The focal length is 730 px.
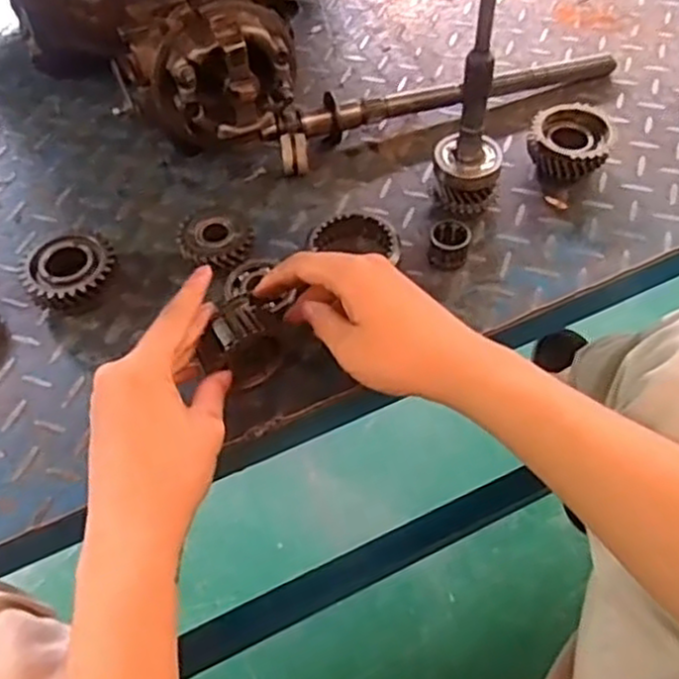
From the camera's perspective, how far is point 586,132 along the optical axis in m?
0.592

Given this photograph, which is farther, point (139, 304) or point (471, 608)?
point (471, 608)

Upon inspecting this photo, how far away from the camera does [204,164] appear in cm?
62.7

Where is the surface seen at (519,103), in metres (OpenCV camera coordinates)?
(0.160, -0.210, 0.646)

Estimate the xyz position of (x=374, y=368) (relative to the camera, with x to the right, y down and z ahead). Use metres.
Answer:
(0.020, 0.017, 0.418)

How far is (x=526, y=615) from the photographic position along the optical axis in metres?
1.049

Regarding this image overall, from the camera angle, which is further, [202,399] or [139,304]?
[139,304]

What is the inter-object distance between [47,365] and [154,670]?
0.806 ft

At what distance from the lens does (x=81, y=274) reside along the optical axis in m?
0.520

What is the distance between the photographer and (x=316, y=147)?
0.624 m

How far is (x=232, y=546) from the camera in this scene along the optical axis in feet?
3.830

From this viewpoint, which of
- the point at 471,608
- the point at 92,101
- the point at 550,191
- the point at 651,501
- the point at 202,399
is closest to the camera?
the point at 651,501

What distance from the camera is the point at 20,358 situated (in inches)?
20.25

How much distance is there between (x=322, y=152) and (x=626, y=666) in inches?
17.26

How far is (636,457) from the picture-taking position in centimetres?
36.9

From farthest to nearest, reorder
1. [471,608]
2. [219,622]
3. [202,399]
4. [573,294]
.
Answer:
[471,608], [219,622], [573,294], [202,399]

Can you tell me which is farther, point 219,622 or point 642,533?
point 219,622

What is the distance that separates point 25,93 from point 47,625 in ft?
1.654

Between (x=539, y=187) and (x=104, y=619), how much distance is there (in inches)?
17.90

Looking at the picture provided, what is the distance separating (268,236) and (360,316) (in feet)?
0.582

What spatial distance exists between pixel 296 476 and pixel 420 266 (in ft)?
2.471

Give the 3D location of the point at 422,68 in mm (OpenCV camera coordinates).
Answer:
(79, -259, 693)

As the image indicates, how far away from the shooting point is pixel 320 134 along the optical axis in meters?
0.613
